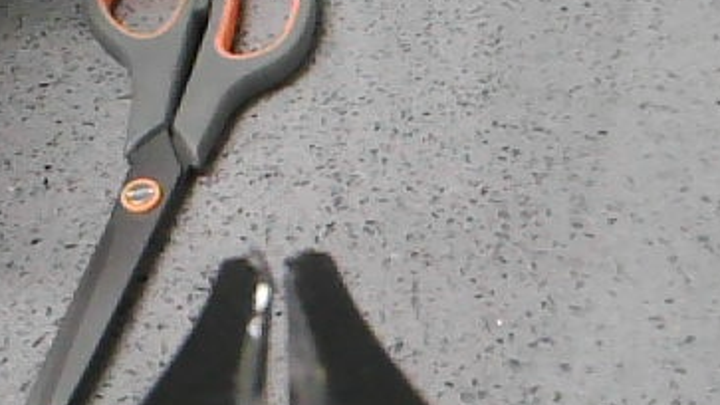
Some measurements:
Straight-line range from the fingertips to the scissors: 0.176 meters.
